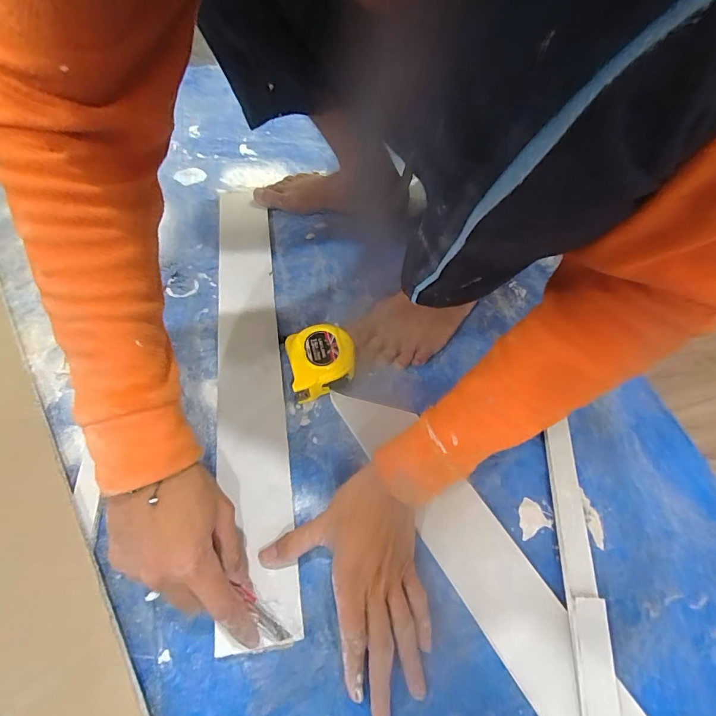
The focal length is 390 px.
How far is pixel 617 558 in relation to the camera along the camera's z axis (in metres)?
0.373

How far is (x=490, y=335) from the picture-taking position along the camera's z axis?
517mm

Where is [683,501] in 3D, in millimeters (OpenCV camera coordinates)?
(339, 149, 406)

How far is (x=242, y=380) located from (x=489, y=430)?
0.283 m

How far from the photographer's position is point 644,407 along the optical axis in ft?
1.502

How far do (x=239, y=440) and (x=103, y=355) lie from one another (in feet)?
0.566

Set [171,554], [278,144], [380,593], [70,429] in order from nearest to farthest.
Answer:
[171,554], [380,593], [70,429], [278,144]

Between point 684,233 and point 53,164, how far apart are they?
37.2 cm

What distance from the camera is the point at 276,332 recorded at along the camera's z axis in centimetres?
49.2

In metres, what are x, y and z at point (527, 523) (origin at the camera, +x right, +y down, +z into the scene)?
(0.168, 0.163, 0.385)

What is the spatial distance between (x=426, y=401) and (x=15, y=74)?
0.424 meters

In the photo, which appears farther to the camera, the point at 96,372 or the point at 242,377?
the point at 242,377

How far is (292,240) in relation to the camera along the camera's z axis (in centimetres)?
59.0

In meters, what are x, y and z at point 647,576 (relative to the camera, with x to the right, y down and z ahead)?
(0.274, 0.207, 0.370)

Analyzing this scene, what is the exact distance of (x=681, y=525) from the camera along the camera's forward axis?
394 millimetres

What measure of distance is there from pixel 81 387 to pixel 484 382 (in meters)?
0.294

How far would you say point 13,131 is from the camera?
9.88 inches

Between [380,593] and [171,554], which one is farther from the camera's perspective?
[380,593]

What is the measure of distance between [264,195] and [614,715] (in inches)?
27.63

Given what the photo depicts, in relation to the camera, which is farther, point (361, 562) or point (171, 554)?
point (361, 562)

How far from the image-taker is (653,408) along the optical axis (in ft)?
1.495

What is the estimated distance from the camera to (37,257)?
0.265 m

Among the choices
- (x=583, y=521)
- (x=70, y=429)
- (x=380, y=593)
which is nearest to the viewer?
(x=380, y=593)
